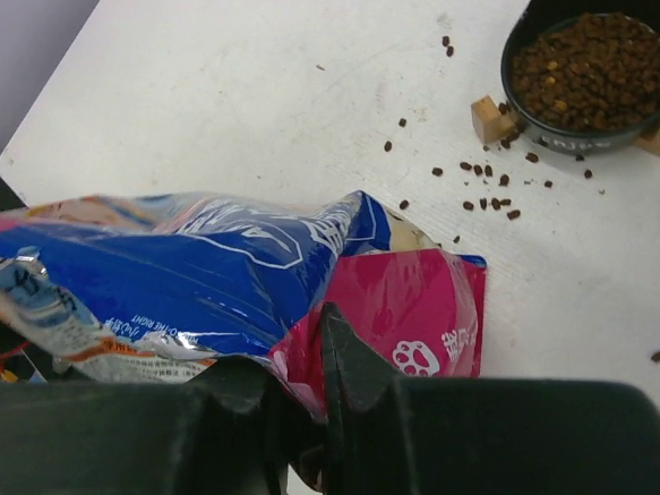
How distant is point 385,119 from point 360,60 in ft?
0.24

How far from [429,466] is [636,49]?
398 millimetres

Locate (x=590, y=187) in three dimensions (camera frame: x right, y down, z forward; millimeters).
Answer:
(204, -47, 354)

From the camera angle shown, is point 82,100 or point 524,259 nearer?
point 524,259

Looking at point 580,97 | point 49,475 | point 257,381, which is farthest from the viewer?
point 580,97

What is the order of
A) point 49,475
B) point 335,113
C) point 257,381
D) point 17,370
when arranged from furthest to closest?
point 17,370
point 335,113
point 257,381
point 49,475

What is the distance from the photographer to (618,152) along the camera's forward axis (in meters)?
0.35

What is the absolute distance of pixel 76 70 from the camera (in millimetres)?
615

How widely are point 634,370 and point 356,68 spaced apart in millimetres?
356

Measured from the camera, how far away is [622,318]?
327 millimetres

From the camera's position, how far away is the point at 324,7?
0.48 meters

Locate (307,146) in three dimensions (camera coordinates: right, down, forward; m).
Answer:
(-0.023, -0.102, 0.454)

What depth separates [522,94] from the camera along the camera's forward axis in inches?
13.43

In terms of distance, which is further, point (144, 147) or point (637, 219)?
point (144, 147)

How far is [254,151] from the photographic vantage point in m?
0.48

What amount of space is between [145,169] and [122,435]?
0.55 meters

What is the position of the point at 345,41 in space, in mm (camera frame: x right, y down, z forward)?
(16, -214, 465)

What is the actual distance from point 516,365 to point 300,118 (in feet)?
1.01

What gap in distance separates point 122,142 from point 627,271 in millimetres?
550

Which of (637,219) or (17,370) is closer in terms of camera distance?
(637,219)

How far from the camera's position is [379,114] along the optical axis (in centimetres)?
43.3

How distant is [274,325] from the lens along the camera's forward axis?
0.11 m

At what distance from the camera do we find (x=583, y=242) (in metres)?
0.35
